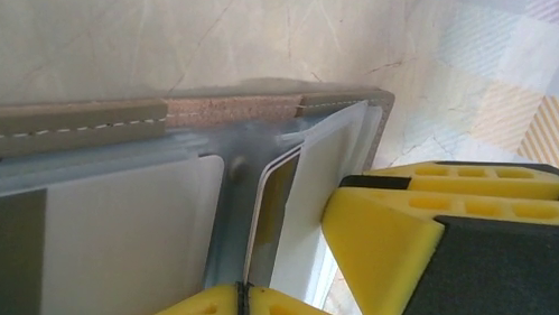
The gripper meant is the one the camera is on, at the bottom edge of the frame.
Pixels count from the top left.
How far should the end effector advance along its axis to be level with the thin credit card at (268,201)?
around 13 mm

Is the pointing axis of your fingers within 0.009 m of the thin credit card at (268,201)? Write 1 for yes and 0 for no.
0

